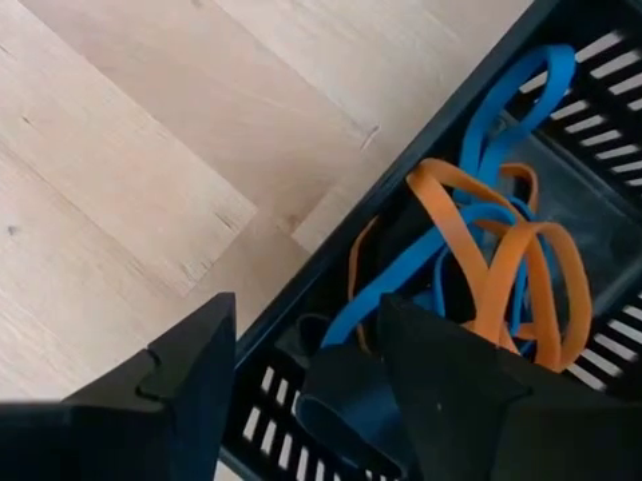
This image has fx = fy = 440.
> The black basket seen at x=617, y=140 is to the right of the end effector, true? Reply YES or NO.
YES
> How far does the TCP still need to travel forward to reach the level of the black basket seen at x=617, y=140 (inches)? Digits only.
1.7
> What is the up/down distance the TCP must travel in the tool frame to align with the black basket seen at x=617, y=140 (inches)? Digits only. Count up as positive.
1.5
